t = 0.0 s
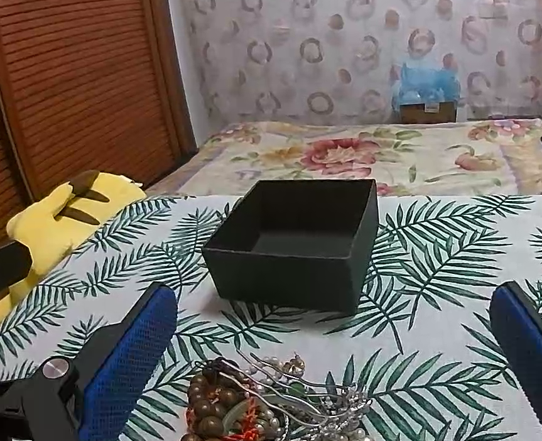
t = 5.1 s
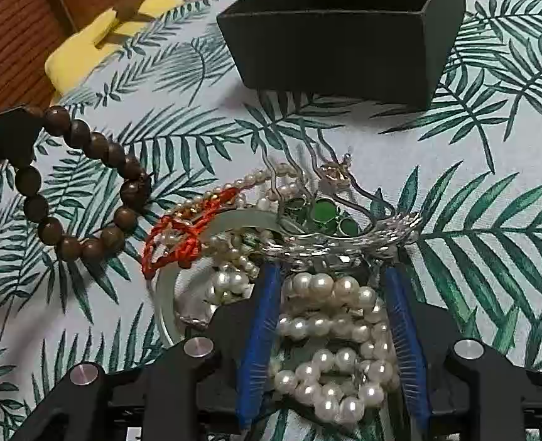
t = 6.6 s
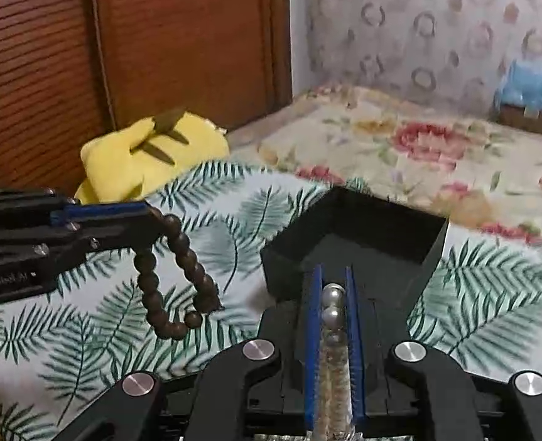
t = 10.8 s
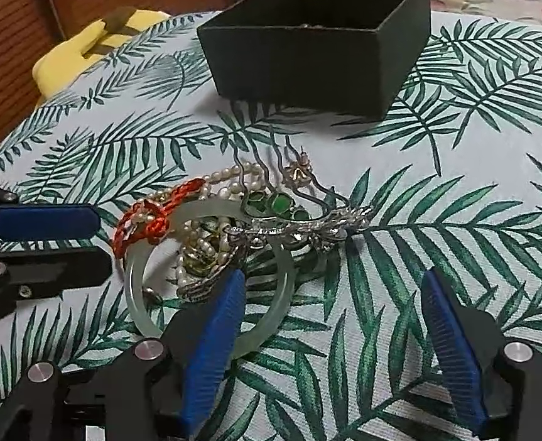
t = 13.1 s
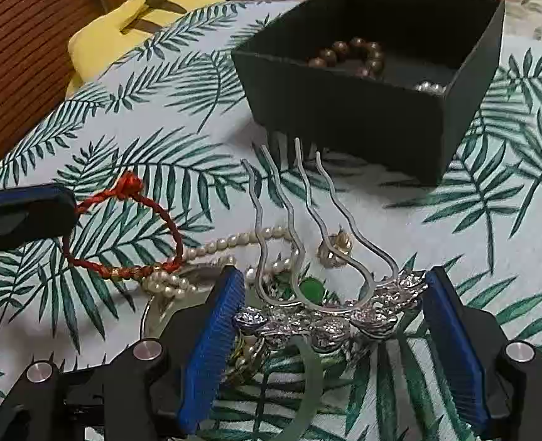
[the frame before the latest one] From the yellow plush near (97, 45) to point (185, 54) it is 45.3 cm.
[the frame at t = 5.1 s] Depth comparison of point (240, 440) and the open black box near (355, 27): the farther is the open black box near (355, 27).
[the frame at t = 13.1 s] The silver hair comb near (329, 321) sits 11.0 cm from the camera.
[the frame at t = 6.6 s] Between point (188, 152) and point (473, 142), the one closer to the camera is point (188, 152).
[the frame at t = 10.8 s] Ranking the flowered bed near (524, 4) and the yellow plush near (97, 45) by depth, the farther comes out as the flowered bed.
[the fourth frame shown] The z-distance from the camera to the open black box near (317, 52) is 19.8 cm.
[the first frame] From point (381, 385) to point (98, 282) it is 32.2 cm.
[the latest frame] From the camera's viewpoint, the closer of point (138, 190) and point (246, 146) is point (138, 190).
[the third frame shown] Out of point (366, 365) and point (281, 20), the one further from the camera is point (281, 20).
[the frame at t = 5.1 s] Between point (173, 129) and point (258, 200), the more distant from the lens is point (173, 129).
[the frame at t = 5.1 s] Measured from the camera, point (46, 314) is 18.7 cm away.
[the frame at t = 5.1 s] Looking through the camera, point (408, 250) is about 14.4 cm away.
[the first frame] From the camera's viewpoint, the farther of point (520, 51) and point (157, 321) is point (520, 51).
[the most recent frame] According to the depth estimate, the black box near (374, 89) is 16.0 cm from the camera.
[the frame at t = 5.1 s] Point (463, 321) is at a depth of 12.0 cm.
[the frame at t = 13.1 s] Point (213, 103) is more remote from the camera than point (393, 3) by 4.6 cm.
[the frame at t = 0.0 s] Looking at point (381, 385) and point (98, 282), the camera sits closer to point (381, 385).
